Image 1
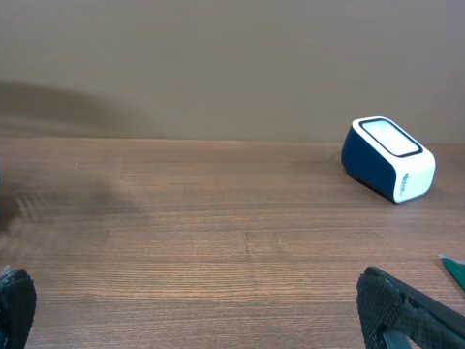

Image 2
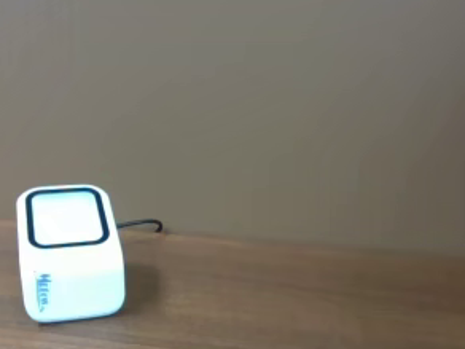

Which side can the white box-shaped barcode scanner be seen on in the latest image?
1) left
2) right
1
